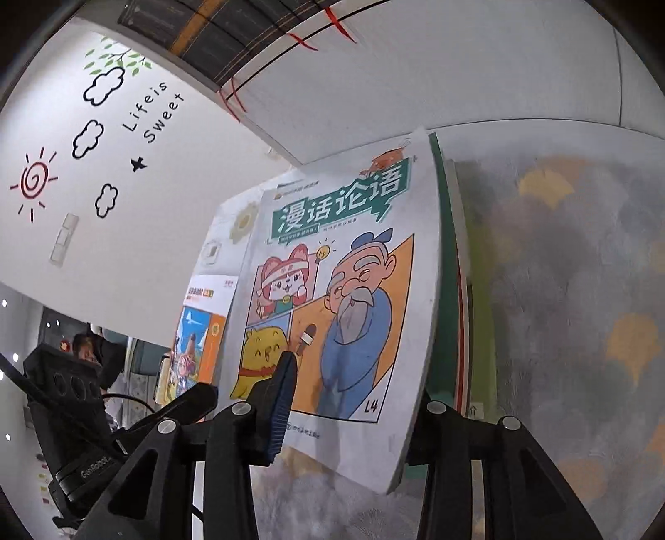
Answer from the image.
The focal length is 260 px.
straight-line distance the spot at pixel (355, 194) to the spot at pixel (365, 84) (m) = 0.159
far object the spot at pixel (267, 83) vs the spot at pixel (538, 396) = spot at pixel (267, 83)
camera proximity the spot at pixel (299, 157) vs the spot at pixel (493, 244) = spot at pixel (493, 244)
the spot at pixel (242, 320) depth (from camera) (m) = 0.185
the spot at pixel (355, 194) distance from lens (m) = 0.172
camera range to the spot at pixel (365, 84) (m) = 0.207
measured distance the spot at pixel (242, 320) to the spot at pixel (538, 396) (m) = 0.213
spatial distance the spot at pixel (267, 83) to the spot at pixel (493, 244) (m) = 0.293
